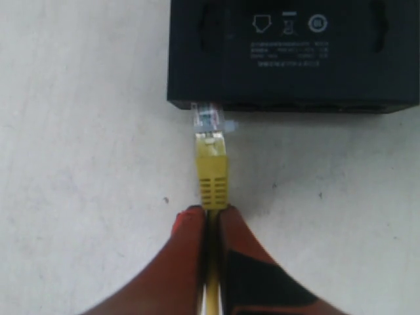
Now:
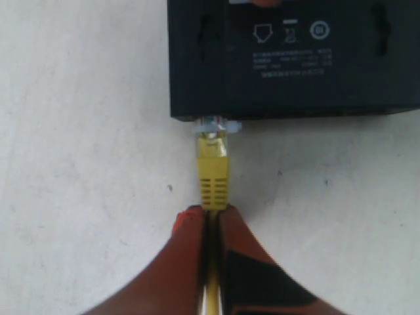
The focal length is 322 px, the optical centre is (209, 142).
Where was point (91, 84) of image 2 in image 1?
[89, 97]
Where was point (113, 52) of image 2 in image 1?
[110, 66]
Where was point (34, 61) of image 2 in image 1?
[32, 74]
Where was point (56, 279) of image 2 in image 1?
[54, 290]
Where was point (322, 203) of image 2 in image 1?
[317, 215]
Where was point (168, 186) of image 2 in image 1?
[164, 198]
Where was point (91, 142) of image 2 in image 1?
[89, 155]
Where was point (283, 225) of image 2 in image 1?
[278, 237]
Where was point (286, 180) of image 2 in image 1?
[281, 192]
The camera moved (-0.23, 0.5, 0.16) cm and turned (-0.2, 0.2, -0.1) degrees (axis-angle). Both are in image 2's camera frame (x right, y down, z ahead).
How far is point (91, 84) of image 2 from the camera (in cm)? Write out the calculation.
In image 1: (89, 97)
Lens distortion: small
Without the rotation = (89, 97) rotated by (0.2, -0.2, 0.1) degrees = (88, 96)
Disparity in y = 96 - 84 = 12 px
Pixels from centre = 96 - 142 = -46 px
Depth = (focal length × move down - pixels from centre × move ahead) / disparity = (322 × 0.5 - (-46) × 0.16) / 12 = (161 - (-7.36)) / 12 = 168.36 / 12 = 14.0 cm
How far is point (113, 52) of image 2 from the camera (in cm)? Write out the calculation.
In image 1: (110, 66)
Lens distortion: small
Without the rotation = (110, 66) rotated by (0.2, -0.2, 0.1) degrees = (109, 65)
Disparity in y = 65 - 52 = 13 px
Pixels from centre = 65 - 142 = -77 px
Depth = (focal length × move down - pixels from centre × move ahead) / disparity = (322 × 0.5 - (-77) × 0.16) / 13 = (161 - (-12.32)) / 13 = 173.32 / 13 = 13.3 cm
